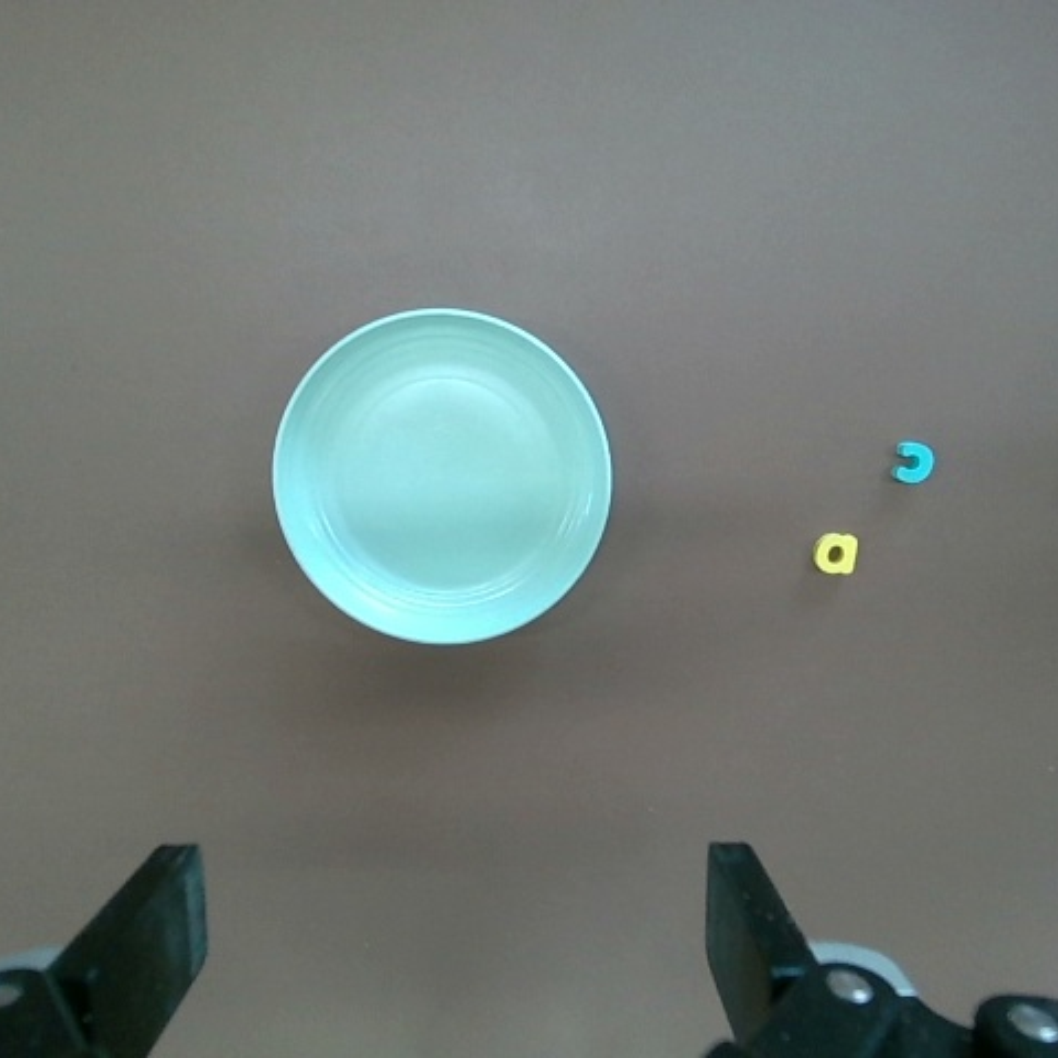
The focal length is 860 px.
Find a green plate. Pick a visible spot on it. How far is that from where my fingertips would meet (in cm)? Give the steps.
Where the fingertips would meet: pixel (458, 861), depth ≈ 16.4 cm
Green plate: pixel (444, 472), depth ≈ 51.6 cm
Forward = object depth − fingertip depth = 51.6 − 16.4 = 35.2 cm
Right of the fingertips ≈ -3.0 cm
Down from the fingertips ≈ -10.2 cm
Distance = √(forward² + right² + down²) = √(35.2² + (-3.0)² + (-10.2)²) = 36.8 cm
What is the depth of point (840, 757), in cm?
56.9
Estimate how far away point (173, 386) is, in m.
0.508
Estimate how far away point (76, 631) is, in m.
0.539
